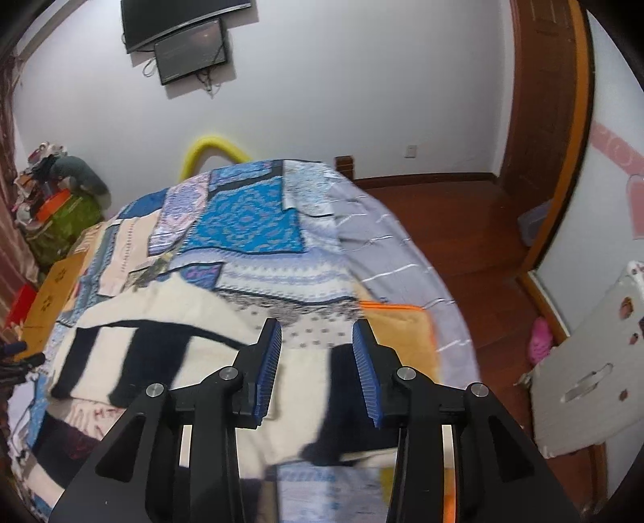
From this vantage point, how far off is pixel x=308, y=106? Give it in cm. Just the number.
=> 120.0
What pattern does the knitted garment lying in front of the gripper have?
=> Wide light and dark stripes
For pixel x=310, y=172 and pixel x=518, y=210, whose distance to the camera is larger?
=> pixel x=518, y=210
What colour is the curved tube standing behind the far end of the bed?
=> Yellow
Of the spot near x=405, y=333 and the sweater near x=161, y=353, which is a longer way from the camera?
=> spot near x=405, y=333
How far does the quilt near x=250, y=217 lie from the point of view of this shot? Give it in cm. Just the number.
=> 55.3
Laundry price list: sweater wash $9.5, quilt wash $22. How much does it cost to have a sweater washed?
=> Washing a sweater costs $9.5.
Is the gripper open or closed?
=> It is open
